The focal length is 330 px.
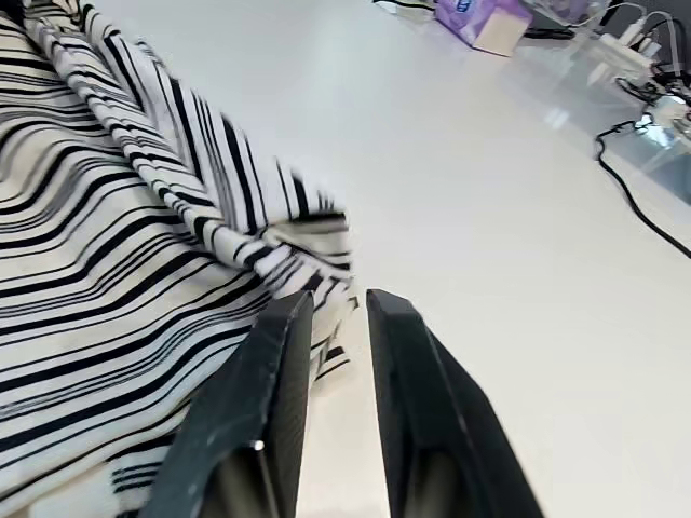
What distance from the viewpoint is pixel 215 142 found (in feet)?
0.565

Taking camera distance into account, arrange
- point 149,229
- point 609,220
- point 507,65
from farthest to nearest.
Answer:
point 507,65 → point 609,220 → point 149,229

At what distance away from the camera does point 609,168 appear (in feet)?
1.272

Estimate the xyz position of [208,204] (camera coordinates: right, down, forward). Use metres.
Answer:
(-0.062, -0.035, 0.151)

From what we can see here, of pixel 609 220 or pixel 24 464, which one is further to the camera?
pixel 609 220

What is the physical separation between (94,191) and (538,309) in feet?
0.822

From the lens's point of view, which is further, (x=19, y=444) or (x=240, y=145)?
(x=240, y=145)

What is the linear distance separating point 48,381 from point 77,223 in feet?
0.226

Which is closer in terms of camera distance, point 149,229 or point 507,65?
point 149,229

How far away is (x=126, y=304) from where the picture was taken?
0.132m

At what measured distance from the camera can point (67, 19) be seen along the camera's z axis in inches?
7.78

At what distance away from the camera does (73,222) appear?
5.63 inches

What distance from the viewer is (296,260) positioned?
0.465 feet

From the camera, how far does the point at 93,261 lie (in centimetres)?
13.7

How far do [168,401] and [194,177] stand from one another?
0.105 metres

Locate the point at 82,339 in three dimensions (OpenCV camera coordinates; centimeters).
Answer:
(-9.7, 2.2, 12.2)

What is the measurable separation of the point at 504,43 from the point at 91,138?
62.7cm

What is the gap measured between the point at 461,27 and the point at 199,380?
660 mm

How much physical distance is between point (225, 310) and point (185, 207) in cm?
4.9

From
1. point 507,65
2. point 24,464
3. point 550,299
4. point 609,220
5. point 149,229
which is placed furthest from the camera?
point 507,65

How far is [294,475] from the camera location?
2.78 inches

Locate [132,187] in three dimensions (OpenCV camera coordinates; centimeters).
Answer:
(-9.8, -4.3, 15.3)

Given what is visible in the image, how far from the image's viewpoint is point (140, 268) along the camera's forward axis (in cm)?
13.8
